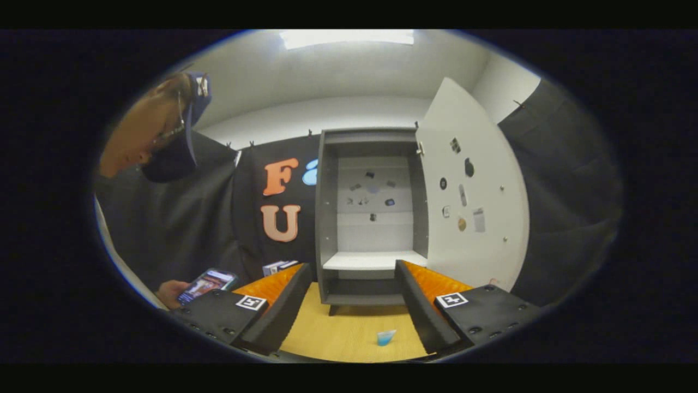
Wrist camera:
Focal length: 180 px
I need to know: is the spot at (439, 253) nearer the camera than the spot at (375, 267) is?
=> Yes.
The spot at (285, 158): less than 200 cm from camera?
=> Yes.
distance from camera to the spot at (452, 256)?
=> About 38.2 cm.
